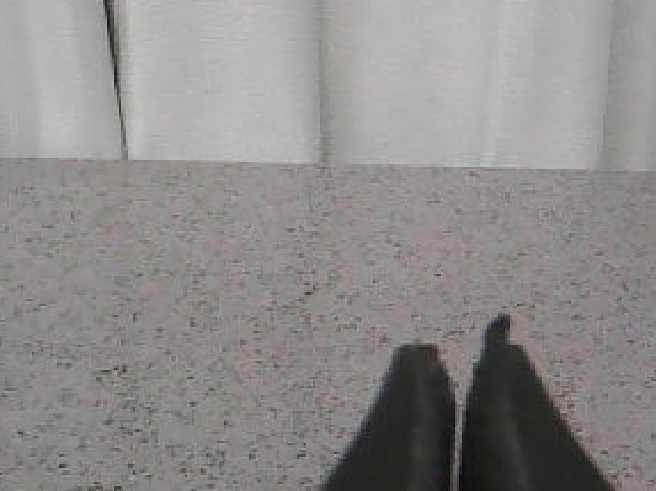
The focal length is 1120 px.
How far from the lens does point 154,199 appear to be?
1.924 feet

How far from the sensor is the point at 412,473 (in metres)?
0.09

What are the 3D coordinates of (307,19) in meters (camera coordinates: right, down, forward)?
(-0.012, -0.119, 0.589)

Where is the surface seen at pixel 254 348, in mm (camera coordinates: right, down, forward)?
(-30, 42, 485)

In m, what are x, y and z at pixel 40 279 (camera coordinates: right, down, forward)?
(-0.126, 0.014, 0.525)

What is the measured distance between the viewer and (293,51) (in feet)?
1.95

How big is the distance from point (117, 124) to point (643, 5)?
11.49 inches

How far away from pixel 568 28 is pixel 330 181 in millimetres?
151

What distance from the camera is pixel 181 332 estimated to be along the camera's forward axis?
49.3 cm

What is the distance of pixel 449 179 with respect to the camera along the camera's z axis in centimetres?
61.1

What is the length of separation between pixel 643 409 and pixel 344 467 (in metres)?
0.39

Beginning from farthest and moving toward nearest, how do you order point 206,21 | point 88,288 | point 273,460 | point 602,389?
point 206,21
point 88,288
point 602,389
point 273,460

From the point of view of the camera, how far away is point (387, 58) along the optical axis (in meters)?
0.62

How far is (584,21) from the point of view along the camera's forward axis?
575 mm

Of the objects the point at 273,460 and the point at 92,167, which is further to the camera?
the point at 92,167

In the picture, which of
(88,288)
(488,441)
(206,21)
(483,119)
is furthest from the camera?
(483,119)

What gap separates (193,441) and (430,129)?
0.26 metres

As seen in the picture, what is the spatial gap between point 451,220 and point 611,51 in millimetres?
136

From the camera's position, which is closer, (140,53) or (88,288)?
(88,288)

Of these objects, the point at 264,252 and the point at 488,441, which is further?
the point at 264,252

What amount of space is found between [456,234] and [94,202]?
0.18m

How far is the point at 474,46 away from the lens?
1.977 feet

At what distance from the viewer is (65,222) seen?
0.57 meters
